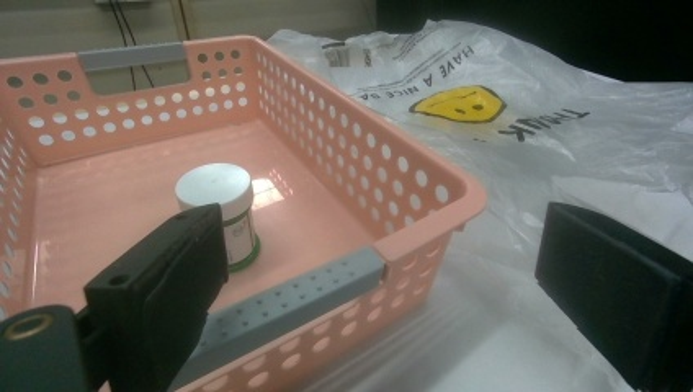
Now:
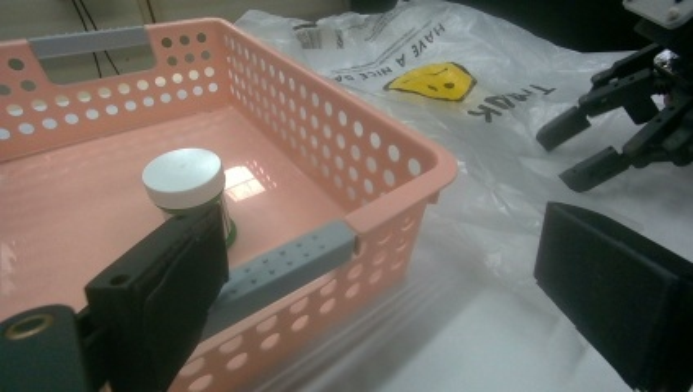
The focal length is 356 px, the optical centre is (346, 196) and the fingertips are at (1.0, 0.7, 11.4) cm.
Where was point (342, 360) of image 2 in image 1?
[362, 383]
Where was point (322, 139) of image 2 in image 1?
[349, 159]
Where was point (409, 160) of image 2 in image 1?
[437, 187]
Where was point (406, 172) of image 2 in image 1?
[433, 198]
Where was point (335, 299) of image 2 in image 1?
[357, 322]
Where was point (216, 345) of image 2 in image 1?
[241, 364]
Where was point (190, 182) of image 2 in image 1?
[221, 197]
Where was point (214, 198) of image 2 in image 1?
[243, 213]
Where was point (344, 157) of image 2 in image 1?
[370, 178]
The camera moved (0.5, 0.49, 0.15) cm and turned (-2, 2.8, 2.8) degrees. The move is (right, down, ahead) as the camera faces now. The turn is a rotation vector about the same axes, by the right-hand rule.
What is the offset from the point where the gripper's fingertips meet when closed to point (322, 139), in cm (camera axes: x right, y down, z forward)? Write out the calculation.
Same point in image 1: (349, 159)
Lens distortion: small
With the camera's turn undone = (349, 159) rotated by (2, -2.8, -2.8) degrees = (329, 147)
Parallax in y = 147 - 139 = 8 px, too small to triangulate
Depth ~ 23.9 cm
Right of the camera = (x - centre x) * depth / focal length = (322 - 346) * 23.9 / 356 = -1.6 cm
Down from the camera = (y - centre y) * depth / focal length = (139 - 196) * 23.9 / 356 = -3.8 cm
Offset = (right, down, depth) - fingertips = (-1.6, -3.8, 23.9) - (1.0, 0.7, 11.4) = (-2.6, -4.5, 12.5) cm
Would the fingertips close on that exact spot? no
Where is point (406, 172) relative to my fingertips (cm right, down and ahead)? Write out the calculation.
Same point in image 1: (433, 198)
Lens distortion: small
With the camera's turn undone = (433, 198) rotated by (2, -2.8, -2.8) degrees = (415, 182)
Parallax in y = 182 - 172 = 10 px
Pixels from centre = 182 - 196 = -14 px
Depth = (focal length * move down - pixels from centre * move ahead) / parallax = (356 * 0.49 - (-14) * 0.15) / 10 = (174.44 - (-2.1)) / 10 = 176.54 / 10 = 17.7 cm
Right of the camera = (x - centre x) * depth / focal length = (406 - 346) * 17.7 / 356 = 3.0 cm
Down from the camera = (y - centre y) * depth / focal length = (172 - 196) * 17.7 / 356 = -1.2 cm
Offset = (right, down, depth) - fingertips = (3.0, -1.2, 17.7) - (1.0, 0.7, 11.4) = (2.0, -1.9, 6.3) cm
Would the fingertips close on that exact spot? no
